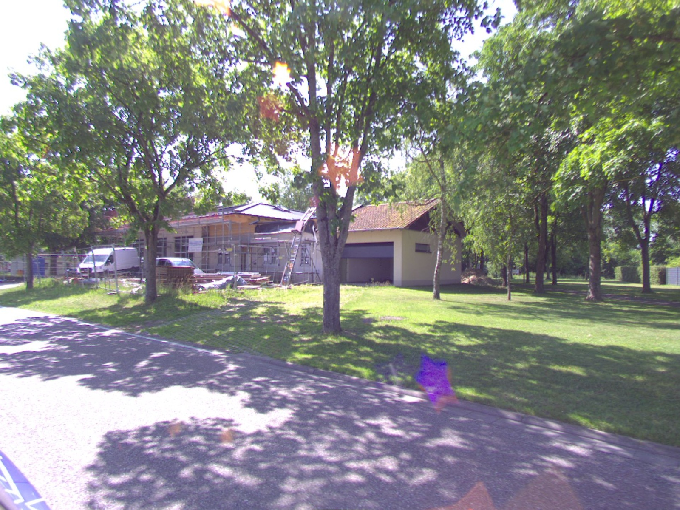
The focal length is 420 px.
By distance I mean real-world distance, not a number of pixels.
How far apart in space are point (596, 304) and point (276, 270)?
20.3 meters

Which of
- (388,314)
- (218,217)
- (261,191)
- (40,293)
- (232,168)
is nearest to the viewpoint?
(388,314)

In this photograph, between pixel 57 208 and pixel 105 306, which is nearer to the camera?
pixel 105 306

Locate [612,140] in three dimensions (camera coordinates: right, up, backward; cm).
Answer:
(667, 274, -1044)

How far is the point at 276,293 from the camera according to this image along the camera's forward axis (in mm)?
17385

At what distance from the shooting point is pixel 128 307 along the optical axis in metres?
13.4

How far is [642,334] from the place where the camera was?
8779mm

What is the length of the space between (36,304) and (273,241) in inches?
590

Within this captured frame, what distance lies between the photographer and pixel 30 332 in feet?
30.9

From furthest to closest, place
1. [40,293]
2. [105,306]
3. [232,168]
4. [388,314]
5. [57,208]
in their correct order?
[57,208] > [40,293] > [232,168] > [105,306] > [388,314]

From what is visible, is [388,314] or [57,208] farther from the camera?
[57,208]

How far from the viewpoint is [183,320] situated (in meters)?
11.3

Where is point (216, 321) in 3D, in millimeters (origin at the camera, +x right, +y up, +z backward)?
(-3243, -1684, -11124)

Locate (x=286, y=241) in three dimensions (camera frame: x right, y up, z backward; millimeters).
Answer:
(-3618, 888, -28504)

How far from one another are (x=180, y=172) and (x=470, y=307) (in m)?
10.1

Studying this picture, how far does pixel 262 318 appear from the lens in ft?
38.3

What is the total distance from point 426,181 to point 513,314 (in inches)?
325

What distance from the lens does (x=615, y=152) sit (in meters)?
10.3

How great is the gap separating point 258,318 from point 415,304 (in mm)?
5177

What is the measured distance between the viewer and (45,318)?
11935 millimetres

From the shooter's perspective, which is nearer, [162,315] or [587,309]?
[162,315]

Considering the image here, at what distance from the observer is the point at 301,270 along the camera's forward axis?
28.8m

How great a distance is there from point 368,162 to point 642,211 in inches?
1068
